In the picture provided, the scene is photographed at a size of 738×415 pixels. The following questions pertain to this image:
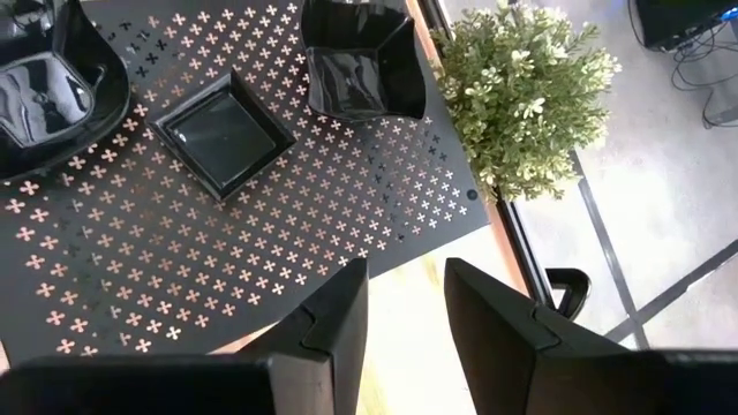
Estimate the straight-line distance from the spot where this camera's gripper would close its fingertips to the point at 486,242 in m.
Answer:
0.419

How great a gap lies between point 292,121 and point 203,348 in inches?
6.24

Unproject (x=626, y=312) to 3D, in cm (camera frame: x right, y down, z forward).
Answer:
(121.3, 50.6, 178.9)

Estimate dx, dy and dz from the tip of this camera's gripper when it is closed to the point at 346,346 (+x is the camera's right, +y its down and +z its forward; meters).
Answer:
(-0.016, 0.007, -0.039)

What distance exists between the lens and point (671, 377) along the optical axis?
0.035 meters

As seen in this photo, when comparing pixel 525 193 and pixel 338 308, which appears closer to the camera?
pixel 338 308

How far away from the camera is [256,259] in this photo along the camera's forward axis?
0.790 feet

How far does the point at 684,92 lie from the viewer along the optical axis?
2.331m

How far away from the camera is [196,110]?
229mm

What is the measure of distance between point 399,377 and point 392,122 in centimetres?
29.1

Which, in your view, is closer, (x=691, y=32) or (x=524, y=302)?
(x=524, y=302)

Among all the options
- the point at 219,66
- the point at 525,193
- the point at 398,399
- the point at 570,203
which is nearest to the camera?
the point at 219,66

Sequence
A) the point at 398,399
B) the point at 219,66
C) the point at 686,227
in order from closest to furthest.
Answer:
the point at 219,66
the point at 398,399
the point at 686,227

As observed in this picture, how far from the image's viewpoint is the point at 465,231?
0.309 meters

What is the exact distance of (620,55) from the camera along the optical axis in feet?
7.073

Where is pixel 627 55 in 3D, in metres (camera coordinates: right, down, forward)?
(1.485, -0.899, 2.179)

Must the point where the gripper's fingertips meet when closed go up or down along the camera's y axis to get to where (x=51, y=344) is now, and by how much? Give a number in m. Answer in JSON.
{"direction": "down", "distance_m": 0.052}

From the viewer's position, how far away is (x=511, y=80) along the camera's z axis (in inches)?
11.85

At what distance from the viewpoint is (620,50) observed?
7.107ft

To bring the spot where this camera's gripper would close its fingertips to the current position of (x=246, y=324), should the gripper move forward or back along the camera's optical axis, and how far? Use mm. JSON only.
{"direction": "forward", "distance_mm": 123}

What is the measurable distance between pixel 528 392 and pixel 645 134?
2.585 m

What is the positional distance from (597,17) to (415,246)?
250.0cm

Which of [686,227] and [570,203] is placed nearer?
[570,203]

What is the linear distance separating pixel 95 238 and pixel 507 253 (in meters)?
0.460

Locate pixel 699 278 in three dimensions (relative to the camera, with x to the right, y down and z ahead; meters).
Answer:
(1.789, 0.388, 2.045)

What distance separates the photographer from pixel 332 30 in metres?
0.275

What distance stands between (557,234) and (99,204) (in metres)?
1.806
